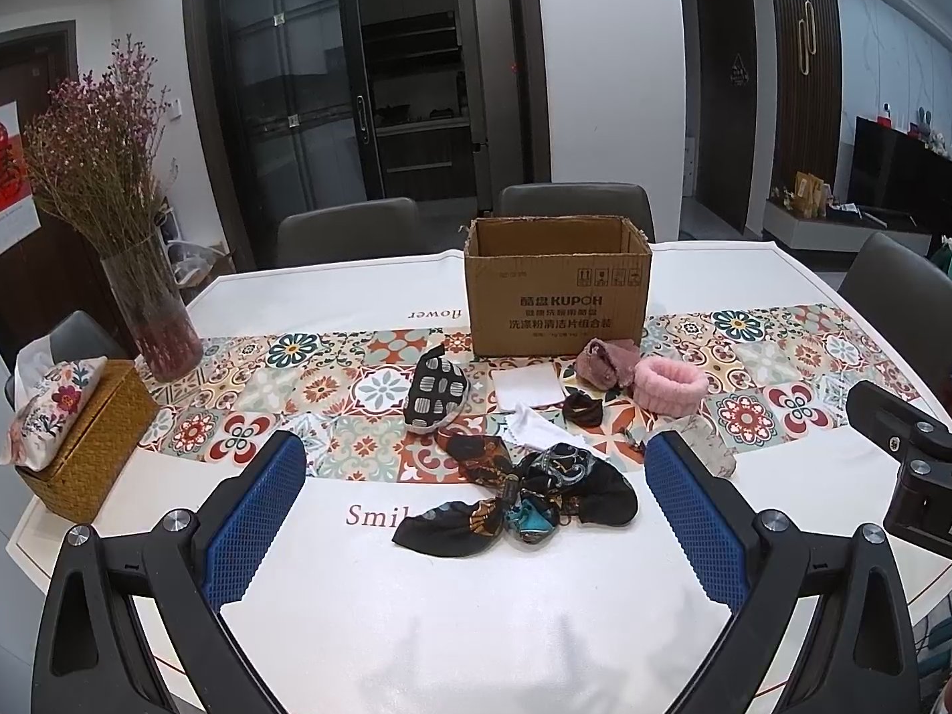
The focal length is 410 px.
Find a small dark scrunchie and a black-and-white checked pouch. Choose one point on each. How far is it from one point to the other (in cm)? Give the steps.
Small dark scrunchie: pixel (582, 406), depth ≈ 46.0 cm
Black-and-white checked pouch: pixel (437, 395), depth ≈ 45.1 cm
Gap across the image ≈ 16.7 cm
Depth gap = 46.0 − 45.1 = 0.9 cm
Straight-line distance = √(gap across the image² + depth gap²) = √(16.7² + 0.9²) = 16.7 cm
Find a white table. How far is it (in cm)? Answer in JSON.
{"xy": [413, 632], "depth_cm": 25.8}
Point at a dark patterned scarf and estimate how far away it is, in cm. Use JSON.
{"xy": [520, 495], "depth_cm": 33.2}
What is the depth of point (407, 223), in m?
0.910
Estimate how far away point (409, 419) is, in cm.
43.9
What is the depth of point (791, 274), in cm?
68.2
